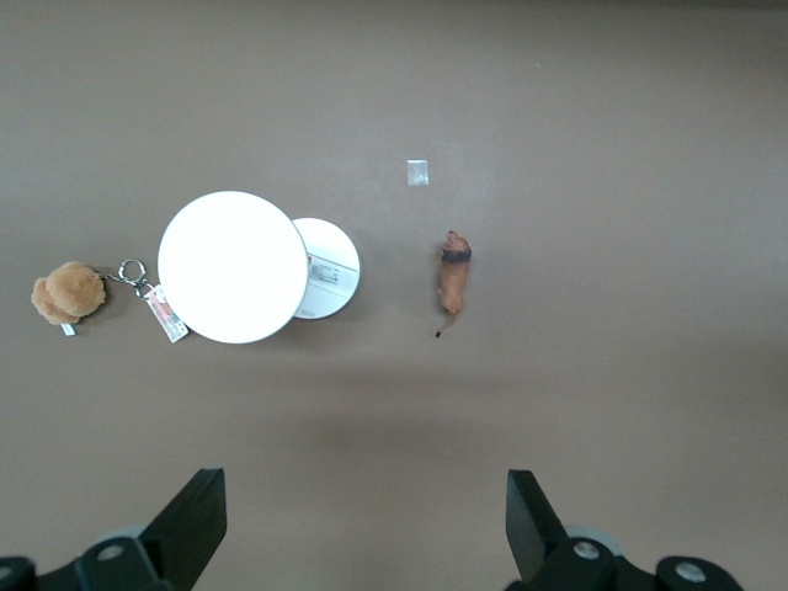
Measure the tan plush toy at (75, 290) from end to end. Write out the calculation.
True size ≈ 7.6 cm
Edge pixels: (39, 311), (99, 277)
Size in the image = √((99 - 39)² + (311 - 277)²) = 69 px
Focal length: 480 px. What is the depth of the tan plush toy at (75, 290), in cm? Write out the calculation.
Depth = focal length · true size / size in the image = 480 · 7.6 / 69 = 52.9 cm
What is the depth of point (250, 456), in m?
0.61
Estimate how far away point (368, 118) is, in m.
0.57
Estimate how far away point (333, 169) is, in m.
0.58
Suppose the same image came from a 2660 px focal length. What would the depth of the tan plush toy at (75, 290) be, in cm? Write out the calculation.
Depth = focal length · true size / size in the image = 2660 · 7.6 / 69 = 293.0 cm
